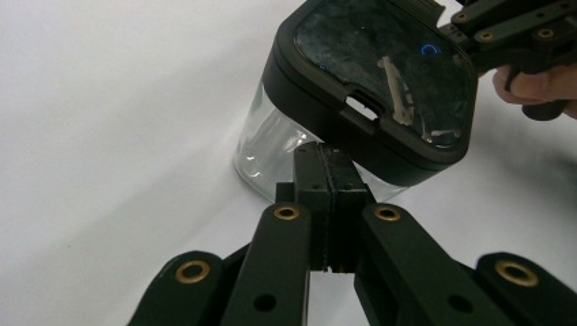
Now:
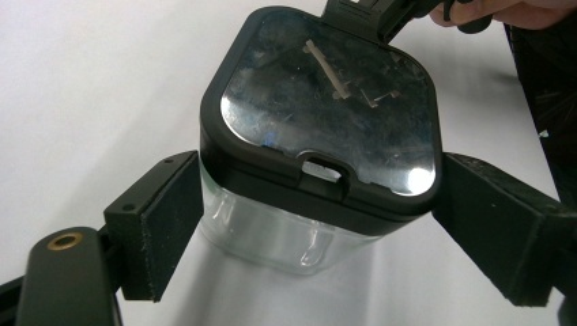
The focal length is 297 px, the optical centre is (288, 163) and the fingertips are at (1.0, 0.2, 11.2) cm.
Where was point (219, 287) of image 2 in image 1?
[227, 210]
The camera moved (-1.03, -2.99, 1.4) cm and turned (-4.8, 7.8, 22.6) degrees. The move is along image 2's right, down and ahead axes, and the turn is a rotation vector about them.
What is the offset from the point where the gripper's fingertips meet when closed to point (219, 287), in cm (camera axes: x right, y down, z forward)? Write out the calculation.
In image 1: (227, 210)
Lens distortion: small
With the camera's turn undone = (227, 210) rotated by (4.8, -7.8, -22.6) degrees = (204, 215)
Shift in y = 215 − 287 = -72 px
Pixels from centre = 215 − 163 = 52 px
Depth = (focal length × move down − pixels from centre × move ahead) ÷ shift = (297 × (-2.99) − 52 × 1.4) ÷ (-72) = (-888.03 − 72.8) ÷ (-72) = -960.83 ÷ (-72) = 13.3 cm
Right of the camera = (x − centre x) × depth ÷ focal length = (219 − 288) × 13.3 ÷ 297 = -3.1 cm
Down from the camera = (y − centre y) × depth ÷ focal length = (287 − 163) × 13.3 ÷ 297 = 5.6 cm
Offset = (right, down, depth) − fingertips = (-3.1, 5.6, 13.3) − (1.0, 0.2, 11.2) = (-4.1, 5.4, 2.1) cm
If I closed now, would that point be between the fingertips? no
